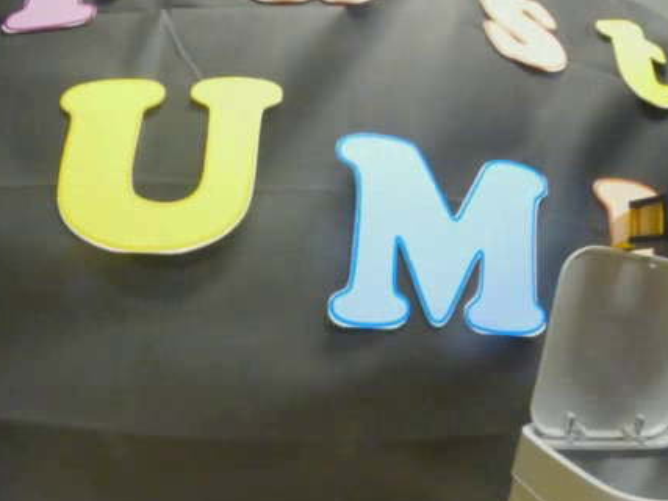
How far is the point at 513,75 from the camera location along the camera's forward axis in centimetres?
88.9

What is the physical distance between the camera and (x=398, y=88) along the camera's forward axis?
84.1 centimetres

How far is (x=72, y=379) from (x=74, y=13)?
0.80 metres

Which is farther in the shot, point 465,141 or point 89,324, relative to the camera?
point 465,141

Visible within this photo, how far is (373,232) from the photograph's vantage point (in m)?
0.78

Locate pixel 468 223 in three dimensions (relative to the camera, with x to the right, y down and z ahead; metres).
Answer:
(0.219, -0.058, 0.803)

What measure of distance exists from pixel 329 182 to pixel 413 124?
0.645ft

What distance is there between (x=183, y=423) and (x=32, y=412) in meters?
0.26

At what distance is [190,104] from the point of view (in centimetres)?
78.4

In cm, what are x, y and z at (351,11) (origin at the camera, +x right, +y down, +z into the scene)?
(5.1, -52.9, 86.8)

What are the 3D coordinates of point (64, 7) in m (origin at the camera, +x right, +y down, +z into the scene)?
(-0.491, -0.602, 0.800)

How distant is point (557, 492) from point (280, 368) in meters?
0.46

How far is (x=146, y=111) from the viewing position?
2.537ft

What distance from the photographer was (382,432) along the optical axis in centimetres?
71.4

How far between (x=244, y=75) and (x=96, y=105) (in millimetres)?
253

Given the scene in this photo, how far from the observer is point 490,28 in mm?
910

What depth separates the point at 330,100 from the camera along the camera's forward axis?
32.16 inches

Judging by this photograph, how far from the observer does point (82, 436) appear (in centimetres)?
65.2

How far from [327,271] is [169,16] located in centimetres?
62.0

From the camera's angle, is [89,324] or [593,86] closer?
[89,324]
